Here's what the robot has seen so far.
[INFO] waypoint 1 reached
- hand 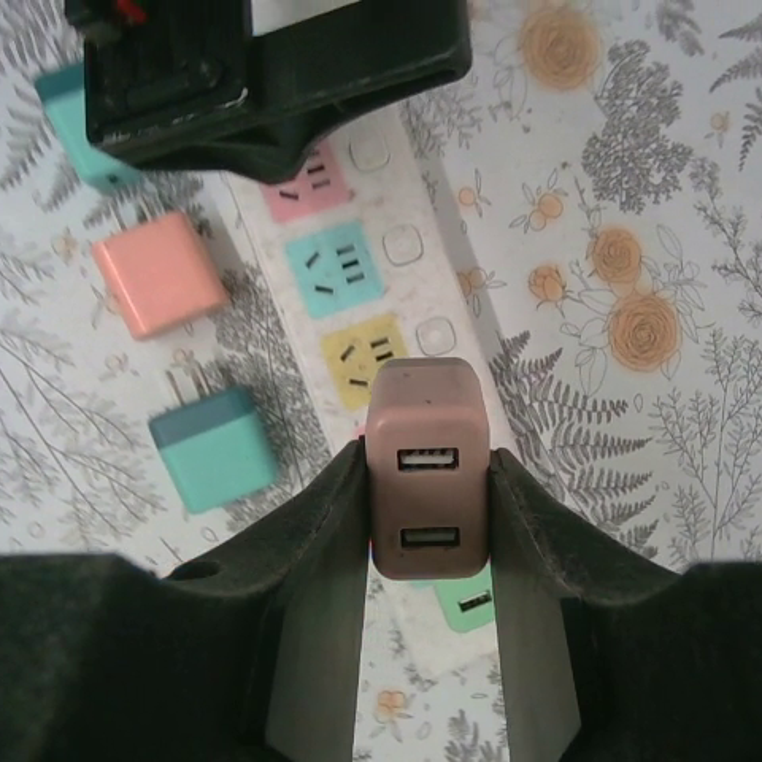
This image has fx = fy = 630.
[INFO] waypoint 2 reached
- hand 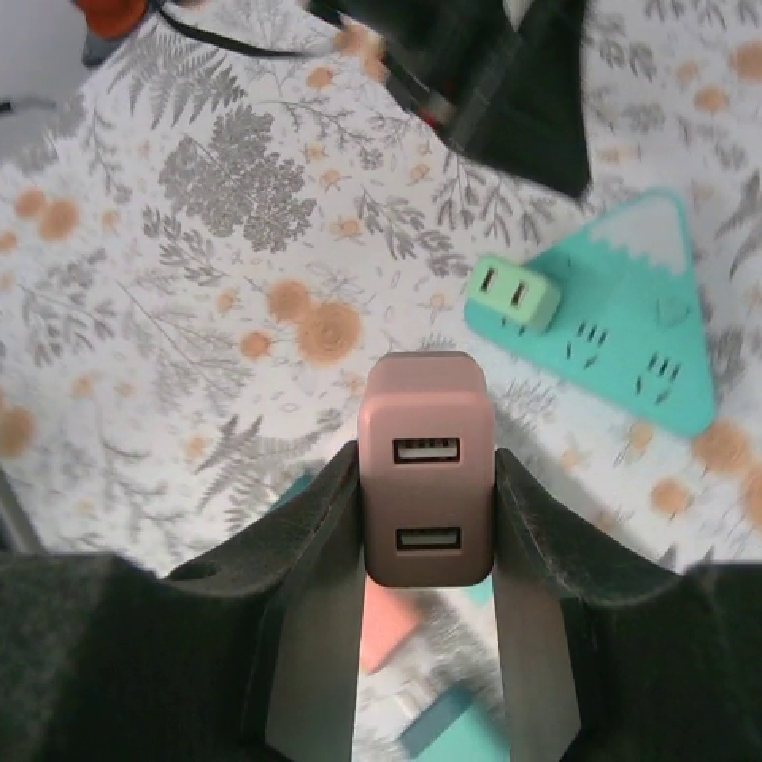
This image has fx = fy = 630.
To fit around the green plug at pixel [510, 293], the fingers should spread 3 centimetres.
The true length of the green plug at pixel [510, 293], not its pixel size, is 5 centimetres.
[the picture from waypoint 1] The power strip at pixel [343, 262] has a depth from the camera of 27 centimetres.
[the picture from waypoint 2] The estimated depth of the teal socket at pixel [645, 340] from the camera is 33 centimetres.
